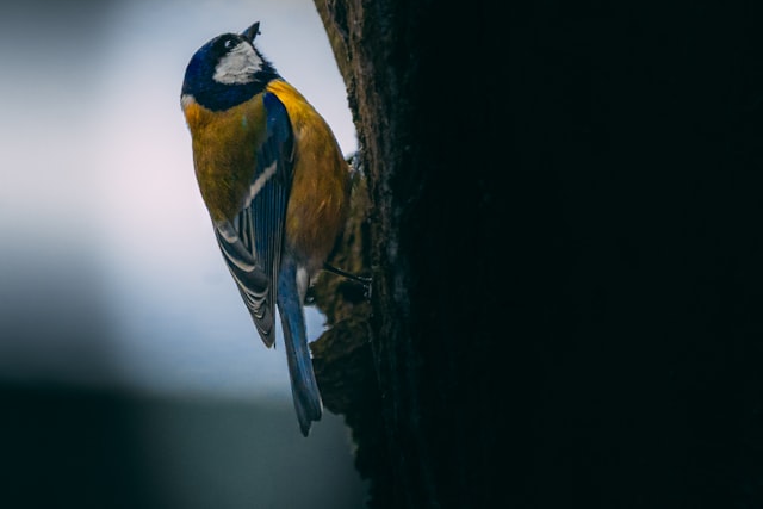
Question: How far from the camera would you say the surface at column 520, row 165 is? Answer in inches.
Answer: 6.5 inches

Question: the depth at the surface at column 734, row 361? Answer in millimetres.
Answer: 152 millimetres

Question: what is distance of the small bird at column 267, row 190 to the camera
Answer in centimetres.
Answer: 29.2 centimetres

